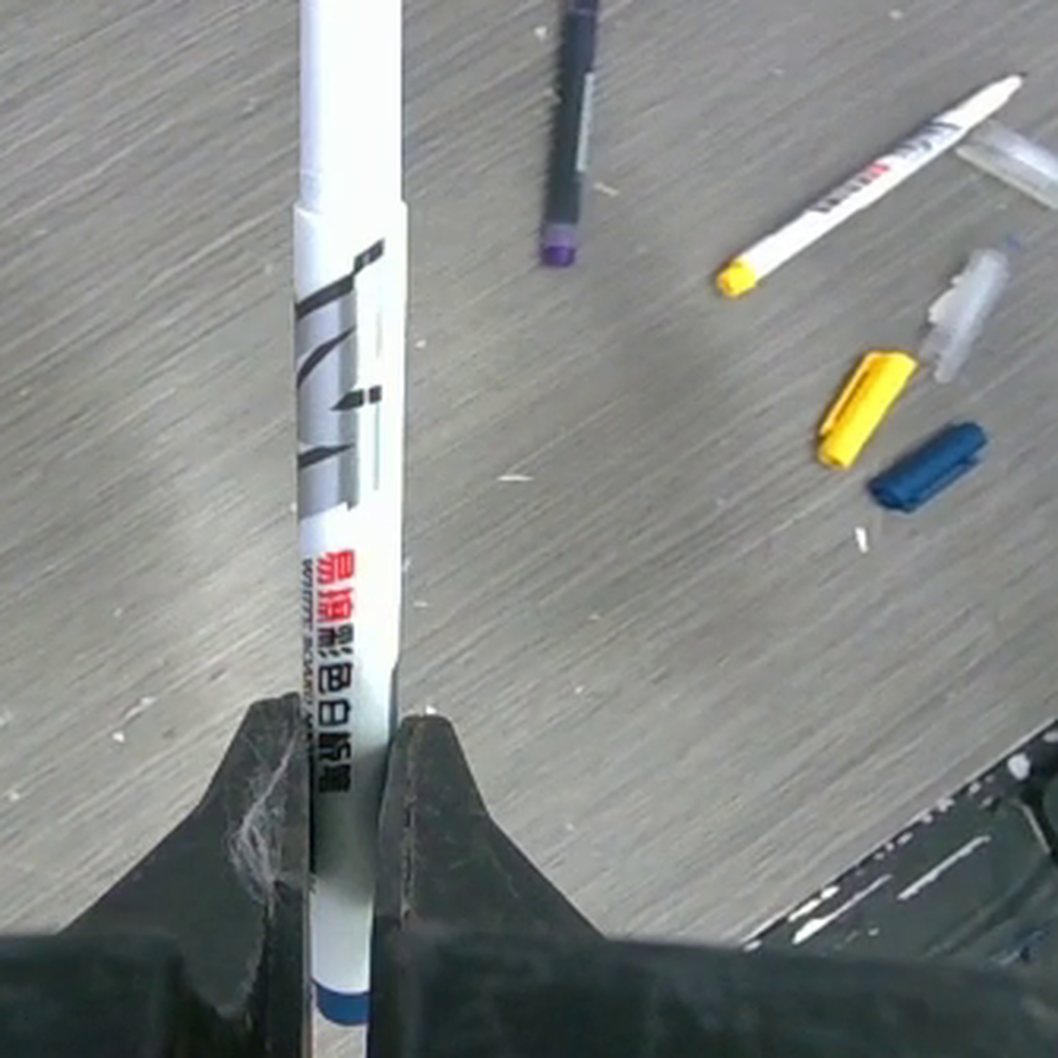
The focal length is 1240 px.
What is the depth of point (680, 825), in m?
0.405
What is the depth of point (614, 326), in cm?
38.9
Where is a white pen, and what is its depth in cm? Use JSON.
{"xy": [345, 216], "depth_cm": 10.4}
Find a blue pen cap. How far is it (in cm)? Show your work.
Position in the image: (936, 465)
Edges: (881, 503), (984, 429)
Apparent size = √((984 − 881)² + (503 − 429)²) = 127 px
True size ≈ 4.4 cm
Depth = focal length × true size ÷ apparent size = 1240 × 4.4 ÷ 127 = 43.0 cm
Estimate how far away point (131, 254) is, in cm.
35.7
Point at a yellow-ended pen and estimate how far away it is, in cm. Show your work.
Position in the image: (879, 374)
Edges: (824, 458), (898, 352)
Apparent size = √((898 − 824)² + (458 − 352)²) = 129 px
True size ≈ 4.2 cm
Depth = focal length × true size ÷ apparent size = 1240 × 4.2 ÷ 129 = 40.4 cm
